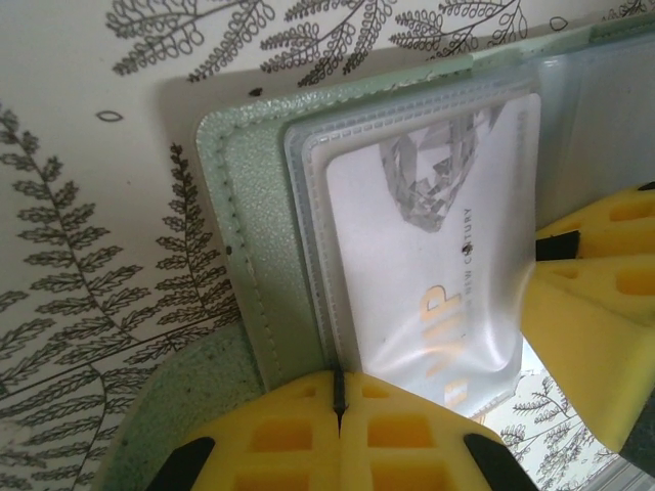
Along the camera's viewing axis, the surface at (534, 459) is 177 mm out.
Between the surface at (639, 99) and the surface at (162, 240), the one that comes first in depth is the surface at (162, 240).
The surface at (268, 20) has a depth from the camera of 65 mm.
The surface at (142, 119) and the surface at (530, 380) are 154 mm apart.
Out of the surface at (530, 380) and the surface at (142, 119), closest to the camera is the surface at (142, 119).
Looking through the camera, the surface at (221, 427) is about 67 mm away.
